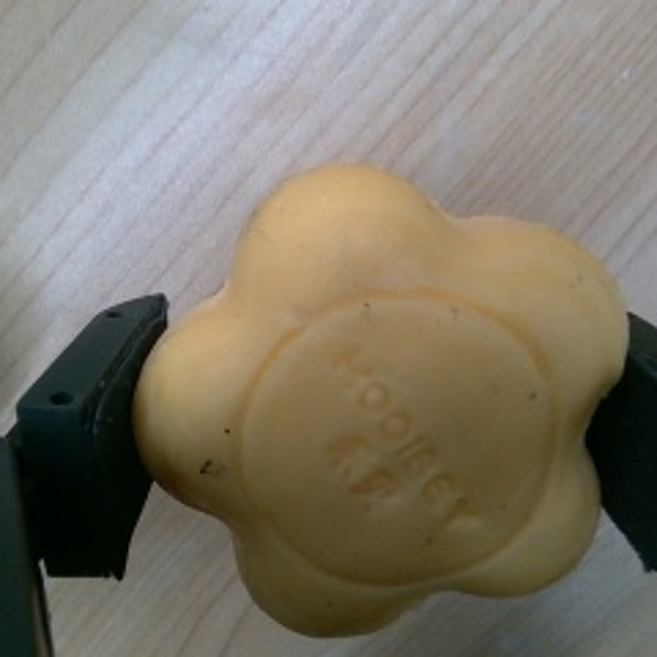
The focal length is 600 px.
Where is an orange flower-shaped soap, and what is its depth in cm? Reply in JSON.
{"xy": [373, 390], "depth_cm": 6.6}
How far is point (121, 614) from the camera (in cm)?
13.3
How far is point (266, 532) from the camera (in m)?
0.073
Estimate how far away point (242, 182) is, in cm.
11.7
